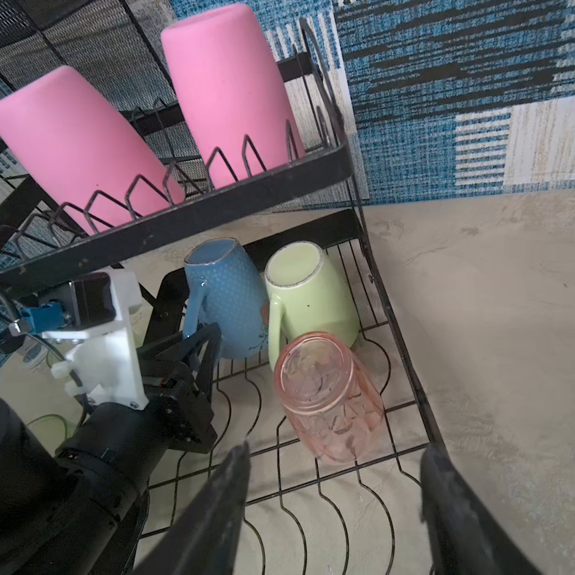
Query: Where does the dish rack at (313, 498) sit relative to the end effector, in its frame, along all three axes?
Result: 2.1 cm left, 20.1 cm down and 11.7 cm forward to reach the dish rack at (313, 498).
Query: how far is the blue mug away from the gripper tips
Result: The gap is 26.1 cm.
